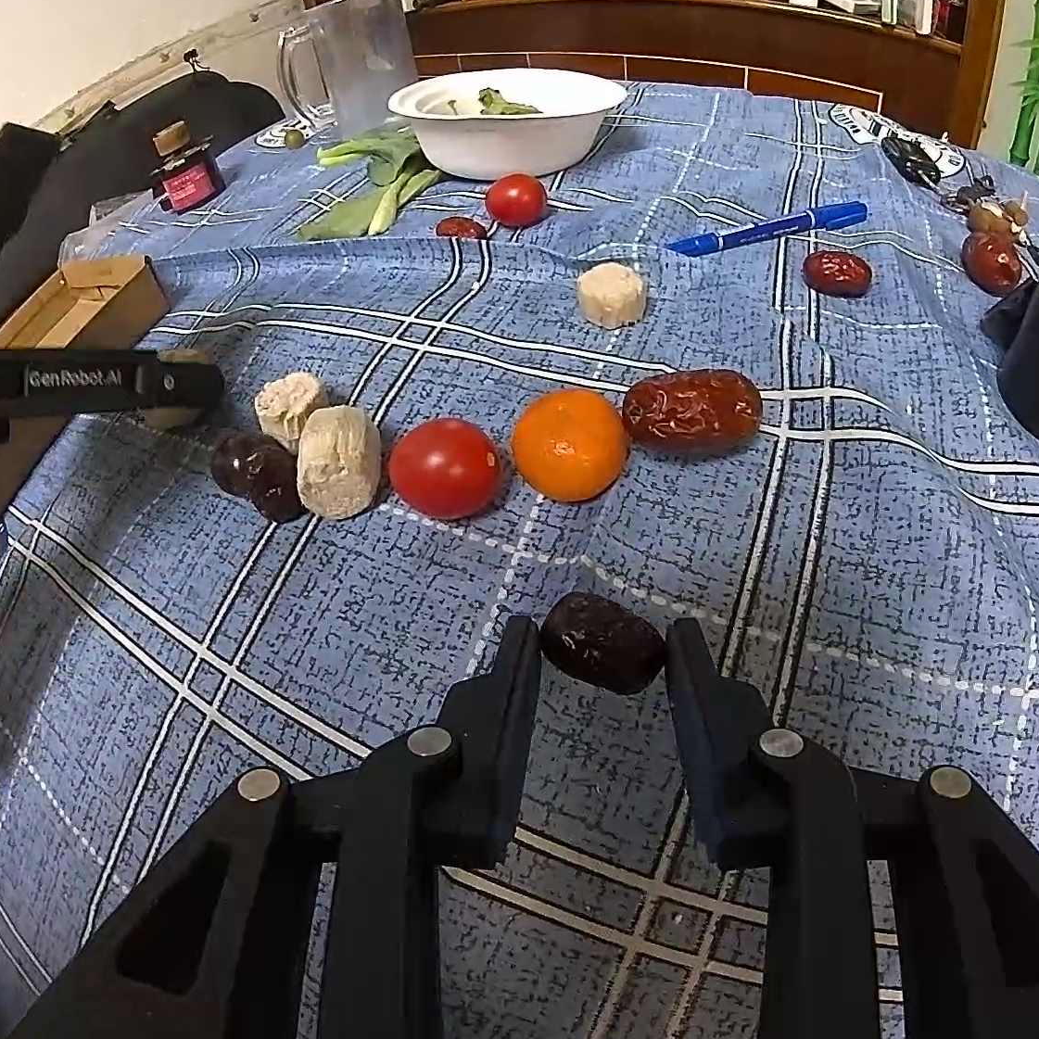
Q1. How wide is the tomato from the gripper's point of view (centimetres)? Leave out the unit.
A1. 3.1

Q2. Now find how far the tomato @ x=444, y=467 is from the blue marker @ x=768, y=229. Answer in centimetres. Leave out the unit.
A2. 20.8

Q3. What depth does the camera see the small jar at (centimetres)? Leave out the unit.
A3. 36.9

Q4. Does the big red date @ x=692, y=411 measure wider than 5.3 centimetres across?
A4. no

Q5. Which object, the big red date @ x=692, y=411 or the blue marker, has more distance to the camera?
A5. blue marker

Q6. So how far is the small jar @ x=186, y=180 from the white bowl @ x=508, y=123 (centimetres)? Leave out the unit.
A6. 35.9

